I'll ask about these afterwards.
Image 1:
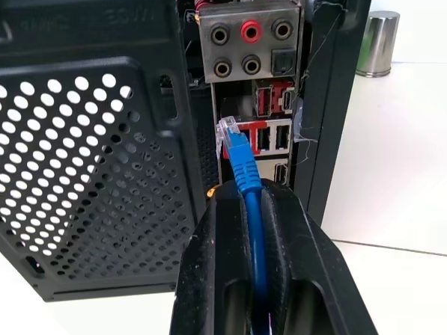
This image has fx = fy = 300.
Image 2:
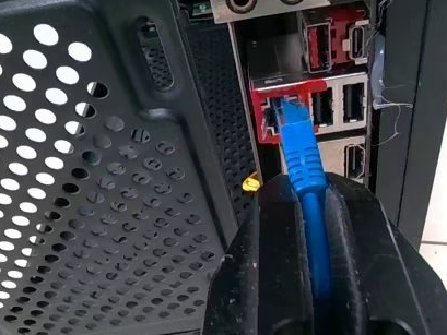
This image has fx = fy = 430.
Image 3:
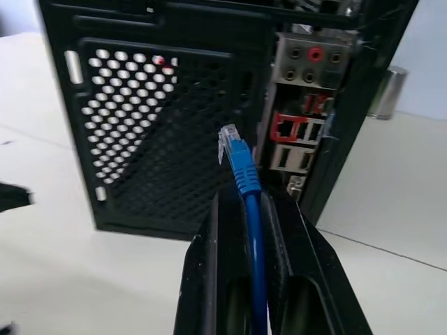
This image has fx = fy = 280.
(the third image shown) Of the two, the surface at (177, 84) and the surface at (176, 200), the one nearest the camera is the surface at (177, 84).
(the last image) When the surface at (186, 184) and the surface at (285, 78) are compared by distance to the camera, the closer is the surface at (285, 78).
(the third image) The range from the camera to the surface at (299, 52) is 151 mm.
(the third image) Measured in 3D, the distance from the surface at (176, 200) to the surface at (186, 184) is 19 mm.
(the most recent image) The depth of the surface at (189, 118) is 177 mm.
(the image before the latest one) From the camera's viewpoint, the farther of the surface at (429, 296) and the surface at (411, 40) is the surface at (411, 40).
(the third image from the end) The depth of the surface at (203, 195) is 157 mm.
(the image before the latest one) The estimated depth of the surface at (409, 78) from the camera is 112 mm.
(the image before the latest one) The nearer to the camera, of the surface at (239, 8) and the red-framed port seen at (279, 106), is the surface at (239, 8).
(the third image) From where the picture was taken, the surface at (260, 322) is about 62 mm away.
